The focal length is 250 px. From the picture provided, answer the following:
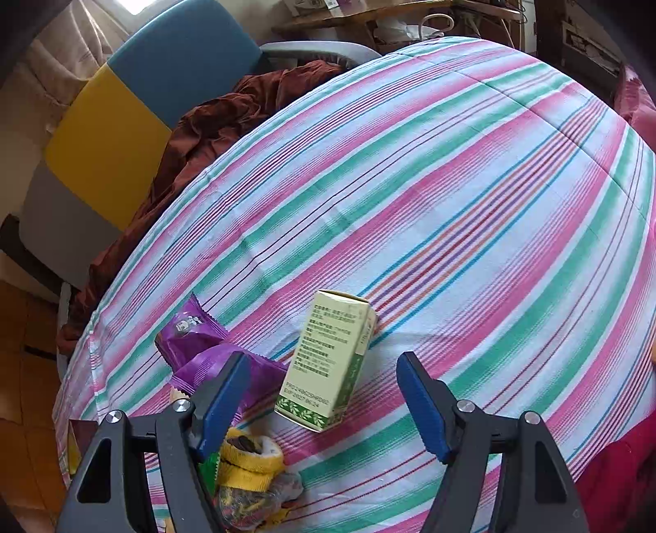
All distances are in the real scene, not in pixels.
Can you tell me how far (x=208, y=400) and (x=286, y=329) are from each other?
0.311ft

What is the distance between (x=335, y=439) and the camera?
0.13m

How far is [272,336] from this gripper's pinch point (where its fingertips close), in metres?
0.06

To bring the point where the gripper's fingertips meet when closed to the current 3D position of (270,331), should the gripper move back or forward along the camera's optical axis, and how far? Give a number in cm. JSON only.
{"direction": "forward", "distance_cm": 4.5}

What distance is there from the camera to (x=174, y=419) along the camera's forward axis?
0.206 feet

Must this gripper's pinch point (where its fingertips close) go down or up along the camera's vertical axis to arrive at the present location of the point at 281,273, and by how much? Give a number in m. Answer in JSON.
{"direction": "up", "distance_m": 0.046}

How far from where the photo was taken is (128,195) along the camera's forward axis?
0.61m

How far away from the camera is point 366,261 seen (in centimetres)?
16.5

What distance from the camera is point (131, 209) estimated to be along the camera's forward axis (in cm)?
64.5

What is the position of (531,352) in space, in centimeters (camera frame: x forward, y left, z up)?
(10.5, -12.1, -3.8)

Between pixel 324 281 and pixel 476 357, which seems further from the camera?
pixel 324 281

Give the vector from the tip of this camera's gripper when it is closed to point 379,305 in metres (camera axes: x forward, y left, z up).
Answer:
(0.023, -0.034, 0.025)

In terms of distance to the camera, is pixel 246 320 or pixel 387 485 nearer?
pixel 387 485

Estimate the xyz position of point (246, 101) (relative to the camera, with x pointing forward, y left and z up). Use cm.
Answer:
(38.0, 14.9, 36.3)

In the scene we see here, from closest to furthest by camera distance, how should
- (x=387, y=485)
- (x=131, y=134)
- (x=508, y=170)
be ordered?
(x=387, y=485) → (x=508, y=170) → (x=131, y=134)

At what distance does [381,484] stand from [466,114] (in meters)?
0.31

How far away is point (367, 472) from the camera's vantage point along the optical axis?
118 mm

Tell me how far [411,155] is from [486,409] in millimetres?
192

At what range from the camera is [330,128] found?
22.3cm

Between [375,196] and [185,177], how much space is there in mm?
302

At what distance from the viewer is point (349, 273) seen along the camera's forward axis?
0.550 feet

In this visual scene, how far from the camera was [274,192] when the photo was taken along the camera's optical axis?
0.22 m

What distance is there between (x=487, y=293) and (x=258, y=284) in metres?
0.16

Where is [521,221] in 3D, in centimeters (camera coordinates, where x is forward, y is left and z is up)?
(13.1, -13.8, 4.5)

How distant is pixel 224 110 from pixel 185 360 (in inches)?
17.60

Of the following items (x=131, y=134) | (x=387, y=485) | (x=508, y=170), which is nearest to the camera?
(x=387, y=485)
